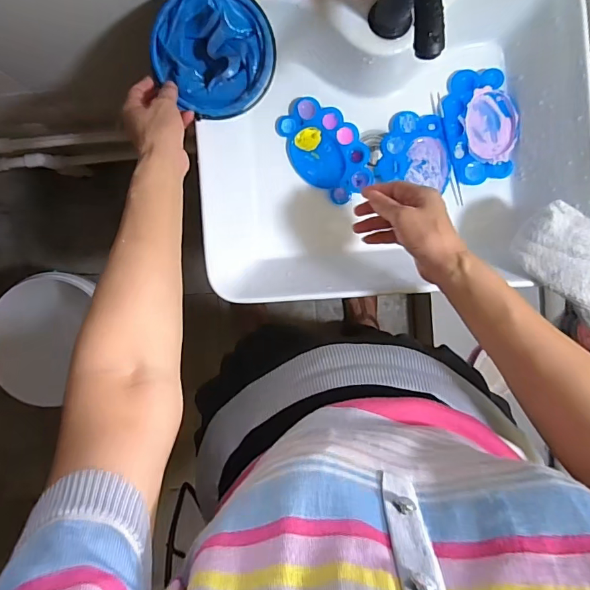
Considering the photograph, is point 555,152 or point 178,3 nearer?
point 178,3

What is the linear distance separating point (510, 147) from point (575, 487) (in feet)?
1.557

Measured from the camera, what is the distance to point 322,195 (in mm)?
622

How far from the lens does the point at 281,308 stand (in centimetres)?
136.1

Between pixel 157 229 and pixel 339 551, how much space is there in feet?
0.931

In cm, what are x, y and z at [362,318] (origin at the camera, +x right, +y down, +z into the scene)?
(18.8, 5.7, 128.9)

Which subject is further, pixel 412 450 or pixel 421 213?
pixel 421 213

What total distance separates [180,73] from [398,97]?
1.142 ft

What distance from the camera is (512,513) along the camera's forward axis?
0.849 feet

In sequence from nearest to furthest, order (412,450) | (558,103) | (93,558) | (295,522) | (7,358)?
(93,558), (295,522), (412,450), (558,103), (7,358)

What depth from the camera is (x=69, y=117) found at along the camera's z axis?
3.027 feet

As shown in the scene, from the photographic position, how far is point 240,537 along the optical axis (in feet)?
0.797

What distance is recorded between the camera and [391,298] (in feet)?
4.464

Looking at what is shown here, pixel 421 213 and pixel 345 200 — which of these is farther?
pixel 345 200

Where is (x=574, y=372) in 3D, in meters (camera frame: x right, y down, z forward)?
(0.214, 0.056, 0.366)

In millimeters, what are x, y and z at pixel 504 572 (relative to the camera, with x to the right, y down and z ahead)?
(98, 128, 233)

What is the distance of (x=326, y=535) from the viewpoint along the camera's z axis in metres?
0.239

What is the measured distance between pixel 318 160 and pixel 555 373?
0.389 metres

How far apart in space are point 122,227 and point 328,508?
10.94 inches

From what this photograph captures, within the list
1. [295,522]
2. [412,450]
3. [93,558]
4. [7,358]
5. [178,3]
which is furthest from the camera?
[7,358]

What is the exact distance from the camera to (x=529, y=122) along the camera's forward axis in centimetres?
57.8

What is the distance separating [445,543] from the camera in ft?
0.817

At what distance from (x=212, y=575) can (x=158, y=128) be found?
37.0cm
